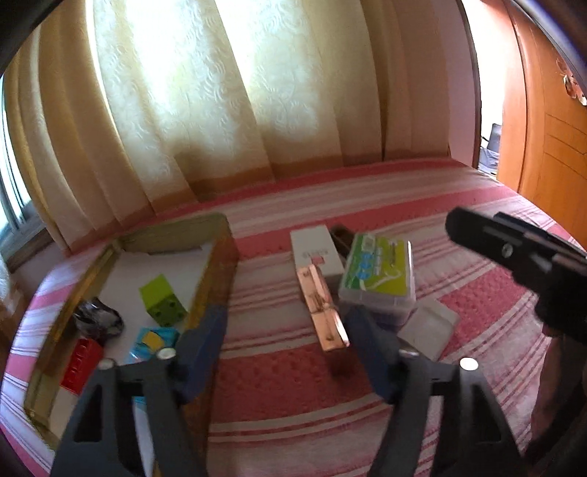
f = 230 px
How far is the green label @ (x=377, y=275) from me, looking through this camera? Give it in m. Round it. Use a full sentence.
The camera is separated from the green label @ (x=377, y=275) by 0.15 m.

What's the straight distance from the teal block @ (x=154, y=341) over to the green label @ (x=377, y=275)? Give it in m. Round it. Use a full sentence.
Between the teal block @ (x=154, y=341) and the green label @ (x=377, y=275), the distance is 0.17 m.

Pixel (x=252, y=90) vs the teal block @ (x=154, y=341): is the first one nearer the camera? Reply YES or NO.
NO

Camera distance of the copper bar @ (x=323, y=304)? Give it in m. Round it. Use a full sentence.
The distance from the camera to the copper bar @ (x=323, y=304) is 0.14 m.

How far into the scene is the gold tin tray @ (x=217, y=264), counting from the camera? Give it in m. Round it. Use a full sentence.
From where the picture was taken, the gold tin tray @ (x=217, y=264) is about 0.19 m away.

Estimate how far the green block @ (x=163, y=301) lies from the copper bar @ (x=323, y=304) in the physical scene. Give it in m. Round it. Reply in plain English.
Straight-line distance, the copper bar @ (x=323, y=304) to the green block @ (x=163, y=301): 0.13 m.

